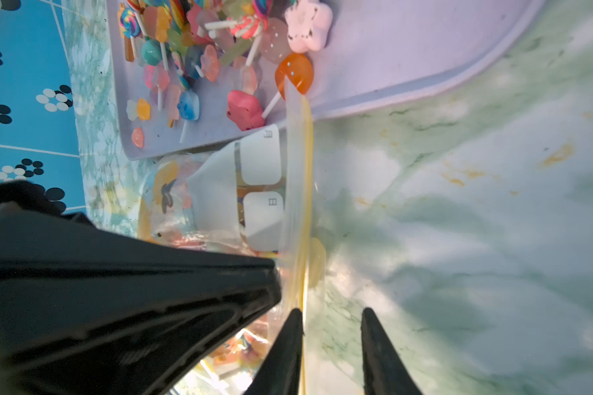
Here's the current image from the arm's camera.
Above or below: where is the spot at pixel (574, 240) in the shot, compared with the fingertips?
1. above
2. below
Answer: 1
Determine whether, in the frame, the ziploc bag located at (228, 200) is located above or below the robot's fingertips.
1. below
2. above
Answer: 2
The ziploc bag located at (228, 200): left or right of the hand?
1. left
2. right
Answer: 1
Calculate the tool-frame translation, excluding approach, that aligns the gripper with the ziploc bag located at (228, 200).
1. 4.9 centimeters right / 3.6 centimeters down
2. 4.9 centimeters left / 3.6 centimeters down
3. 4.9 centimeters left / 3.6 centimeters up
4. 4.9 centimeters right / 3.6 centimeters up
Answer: 3
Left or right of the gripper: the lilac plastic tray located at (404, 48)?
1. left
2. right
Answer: 2
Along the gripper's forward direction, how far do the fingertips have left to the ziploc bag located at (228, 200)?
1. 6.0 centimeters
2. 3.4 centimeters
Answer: 2
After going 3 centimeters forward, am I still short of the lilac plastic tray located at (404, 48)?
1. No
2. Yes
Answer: 2
